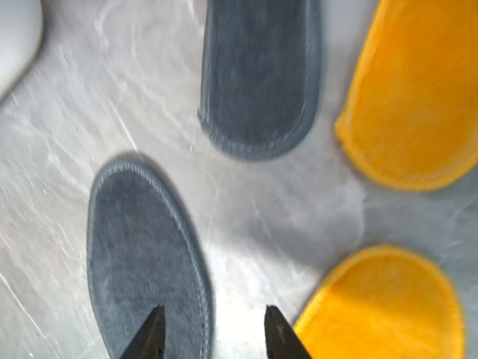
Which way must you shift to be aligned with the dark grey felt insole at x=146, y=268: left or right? left
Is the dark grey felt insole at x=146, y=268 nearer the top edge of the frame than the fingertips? yes
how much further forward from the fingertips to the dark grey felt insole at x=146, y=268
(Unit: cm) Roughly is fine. 5cm
